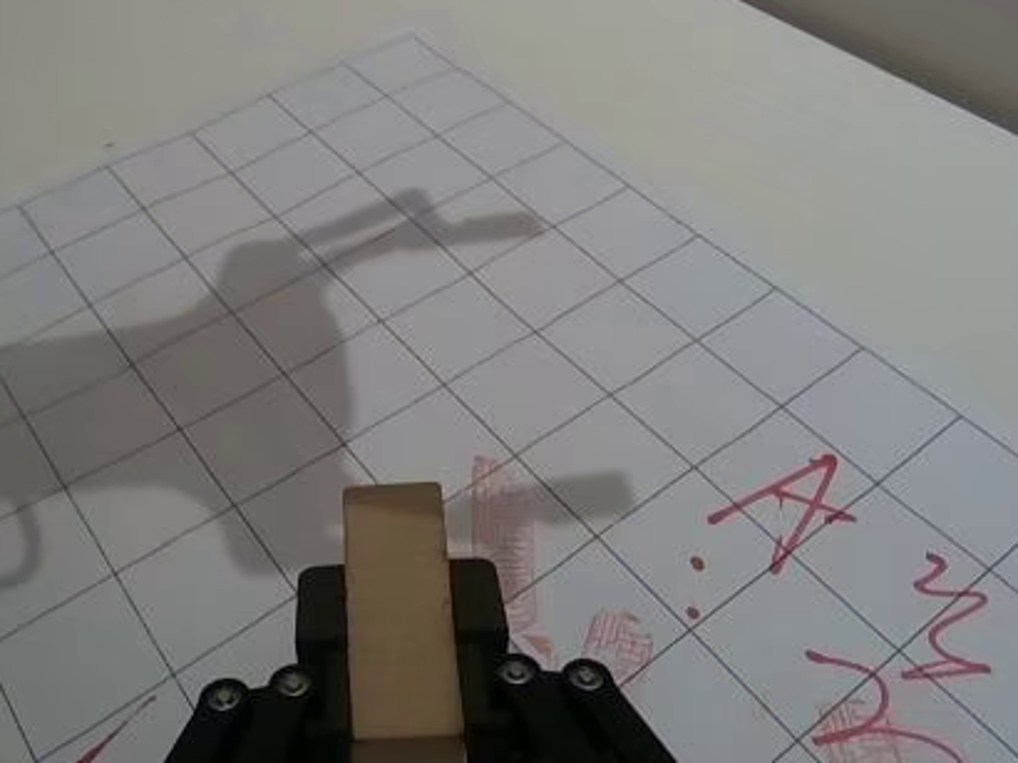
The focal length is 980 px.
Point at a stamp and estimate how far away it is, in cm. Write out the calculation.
Position in the image: (396, 632)
Endpoints: (345, 639), (454, 635)
Apparent size = √((454 - 345)² + (639 - 635)²) = 109 px
Physical size ≈ 1.7 cm
Distance from the camera = focal length · physical size / apparent size = 980 · 1.7 / 109 = 15.3 cm
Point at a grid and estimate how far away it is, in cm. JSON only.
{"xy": [301, 284], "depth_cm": 25.4}
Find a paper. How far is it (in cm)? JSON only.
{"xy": [326, 195], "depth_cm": 27.3}
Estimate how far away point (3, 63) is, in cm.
32.8
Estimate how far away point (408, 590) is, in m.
0.156
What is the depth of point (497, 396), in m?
0.227
